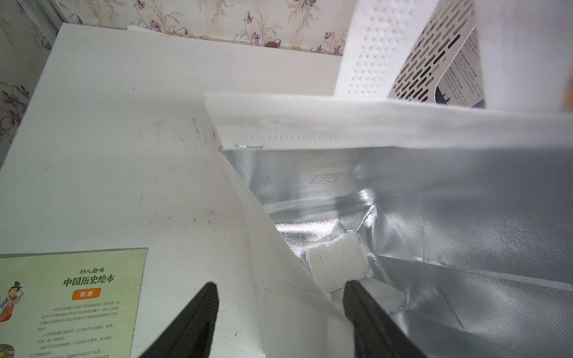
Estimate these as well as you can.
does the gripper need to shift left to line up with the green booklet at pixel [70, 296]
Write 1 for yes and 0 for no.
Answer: 1
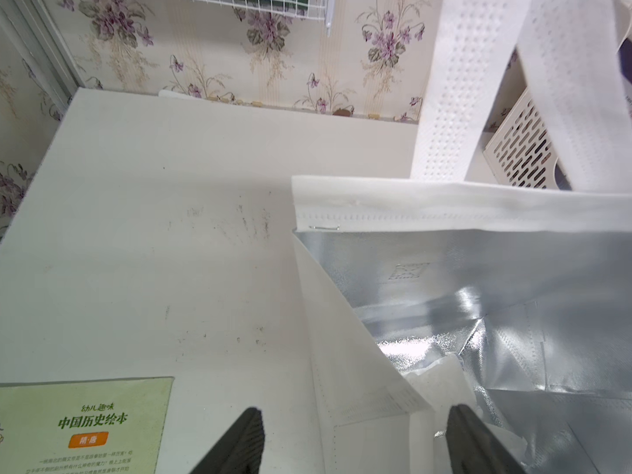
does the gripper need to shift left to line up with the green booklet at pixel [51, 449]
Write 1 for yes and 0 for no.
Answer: 1
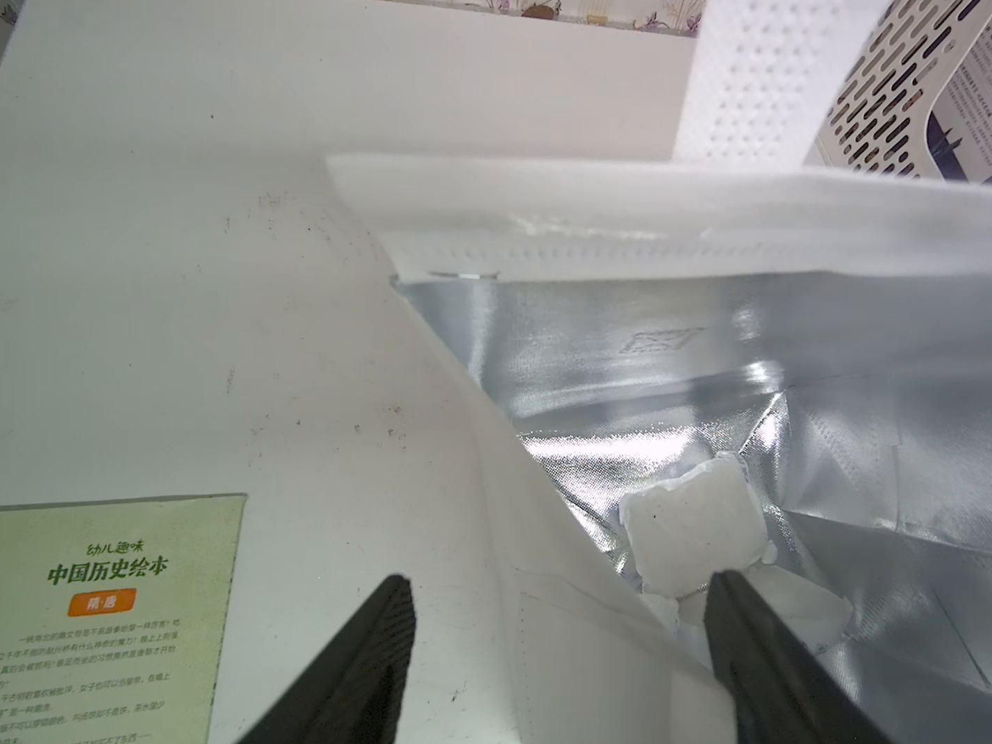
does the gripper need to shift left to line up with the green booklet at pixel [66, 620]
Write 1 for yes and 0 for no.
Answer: 1
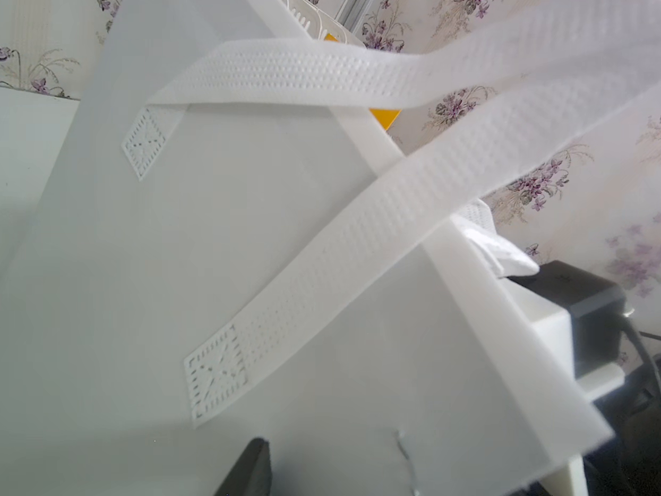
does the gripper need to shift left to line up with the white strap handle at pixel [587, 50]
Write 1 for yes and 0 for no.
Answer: 0
